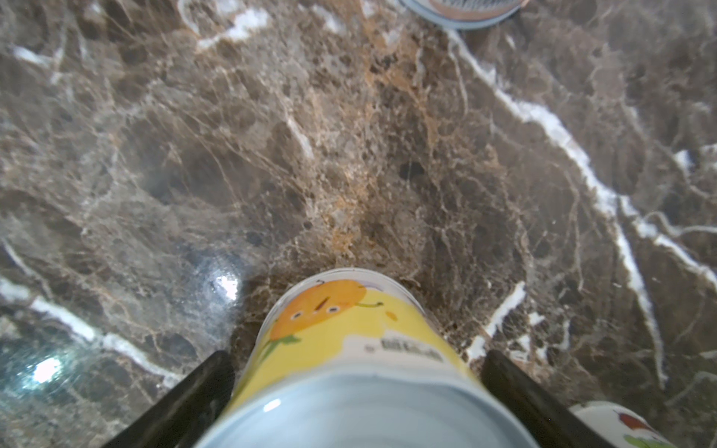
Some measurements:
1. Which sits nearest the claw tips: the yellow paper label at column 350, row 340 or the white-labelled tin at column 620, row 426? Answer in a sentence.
The fingertips lie closer to one of the yellow paper label at column 350, row 340 and the white-labelled tin at column 620, row 426: the yellow paper label.
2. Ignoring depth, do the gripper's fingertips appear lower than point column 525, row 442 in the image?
No.
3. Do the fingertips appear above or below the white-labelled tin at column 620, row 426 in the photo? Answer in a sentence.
The fingertips appear above the white-labelled tin at column 620, row 426 in the photo.
